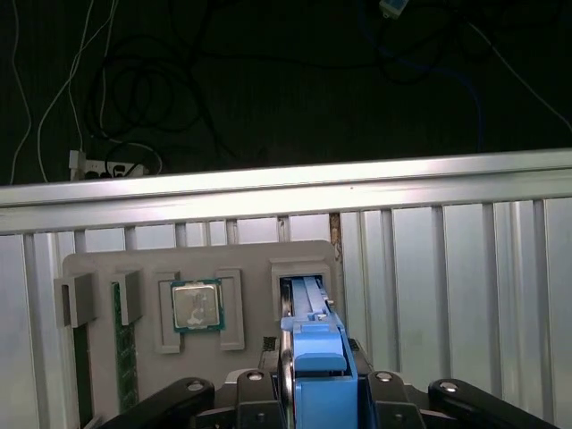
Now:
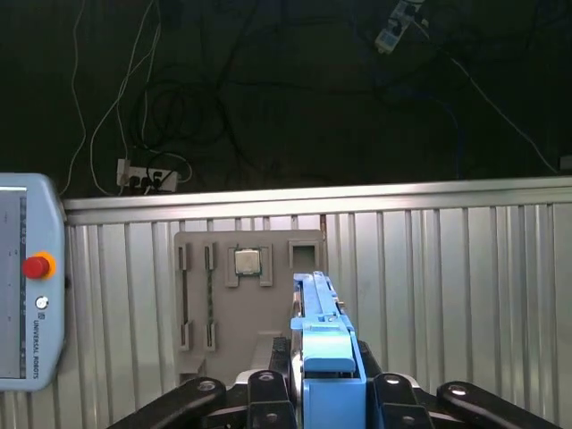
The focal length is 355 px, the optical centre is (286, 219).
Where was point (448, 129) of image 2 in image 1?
[467, 108]
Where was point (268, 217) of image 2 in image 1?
[235, 220]
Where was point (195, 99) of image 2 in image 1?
[163, 77]
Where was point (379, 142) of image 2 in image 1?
[386, 125]
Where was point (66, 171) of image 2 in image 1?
[8, 167]
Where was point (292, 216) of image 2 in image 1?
[280, 217]
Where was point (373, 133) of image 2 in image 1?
[378, 114]
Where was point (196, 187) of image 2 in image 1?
hidden
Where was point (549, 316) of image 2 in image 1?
out of view
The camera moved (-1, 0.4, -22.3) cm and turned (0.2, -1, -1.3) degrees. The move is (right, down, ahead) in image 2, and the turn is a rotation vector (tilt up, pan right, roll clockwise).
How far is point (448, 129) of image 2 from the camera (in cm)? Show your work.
Same point in image 1: (467, 108)
Lens distortion: small
With the camera's turn undone = (467, 108) rotated by (-0.2, 1, 1.3) degrees = (477, 113)
Disparity in x = 477 - 448 = 29 px
Pixels from centre = 477 - 286 = 191 px
Depth = (focal length * move right - pixels from centre * move ahead) / disparity = (355 * (-1) - 191 * (-22.3)) / 29 = (-355 - (-4259.3)) / 29 = 3904.3 / 29 = 134.6 cm
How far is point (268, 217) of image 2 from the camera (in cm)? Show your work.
Same point in image 1: (235, 220)
Lens distortion: small
With the camera's turn undone = (235, 220) rotated by (-0.2, 1, 1.3) degrees = (241, 220)
Disparity in x = 241 - 268 = -27 px
Pixels from centre = 241 - 286 = -45 px
Depth = (focal length * move right - pixels from centre * move ahead) / disparity = (355 * (-1) - (-45) * (-22.3)) / (-27) = (-355 - 1003.5) / (-27) = -1358.5 / (-27) = 50.3 cm
